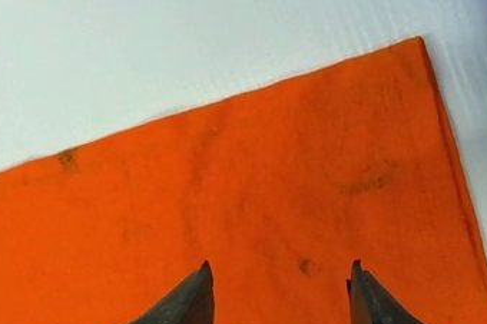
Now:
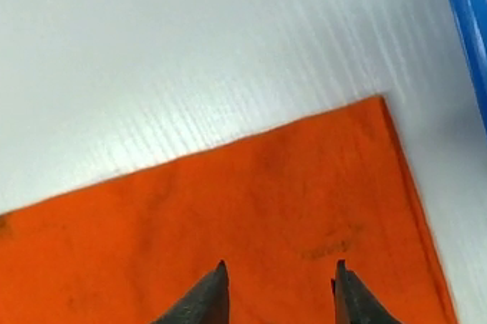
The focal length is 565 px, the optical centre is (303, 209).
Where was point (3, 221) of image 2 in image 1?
[70, 155]
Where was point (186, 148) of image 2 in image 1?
[239, 87]
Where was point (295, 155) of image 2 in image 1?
[338, 94]
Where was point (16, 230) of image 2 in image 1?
[81, 163]
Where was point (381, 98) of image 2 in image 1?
[421, 40]
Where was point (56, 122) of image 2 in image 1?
[124, 63]
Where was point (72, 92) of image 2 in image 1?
[140, 35]
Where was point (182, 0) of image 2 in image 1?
out of view
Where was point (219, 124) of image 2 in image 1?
[270, 64]
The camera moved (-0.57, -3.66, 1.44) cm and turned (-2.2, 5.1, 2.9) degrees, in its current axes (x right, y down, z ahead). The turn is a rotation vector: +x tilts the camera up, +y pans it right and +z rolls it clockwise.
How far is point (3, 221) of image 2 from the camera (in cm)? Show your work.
Match in image 1: (70, 155)
Lens distortion: small
With the camera's turn undone = (70, 155) rotated by (2.2, -5.1, -2.9) degrees = (4, 144)
Shift in y = 144 − 221 = -77 px
Pixels from centre = 144 − 209 = -65 px
Depth = (focal length × move down − pixels from centre × move ahead) / shift = (565 × (-3.66) − (-65) × 1.44) / (-77) = (-2067.9 − (-93.6)) / (-77) = -1974.3 / (-77) = 25.6 cm
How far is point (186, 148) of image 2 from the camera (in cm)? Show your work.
Match in image 1: (239, 87)
Lens distortion: small
With the camera's turn undone = (239, 87) rotated by (2.2, -5.1, -2.9) degrees = (180, 67)
Shift in y = 67 − 148 = -81 px
Pixels from centre = 67 − 209 = -142 px
Depth = (focal length × move down − pixels from centre × move ahead) / shift = (565 × (-3.66) − (-142) × 1.44) / (-81) = (-2067.9 − (-204.48)) / (-81) = -1863.42 / (-81) = 23.0 cm
